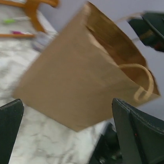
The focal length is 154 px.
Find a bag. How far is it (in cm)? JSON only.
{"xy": [85, 73], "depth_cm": 31.0}
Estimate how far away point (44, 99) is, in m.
0.418
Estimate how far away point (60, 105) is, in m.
0.420
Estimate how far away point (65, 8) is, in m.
0.773
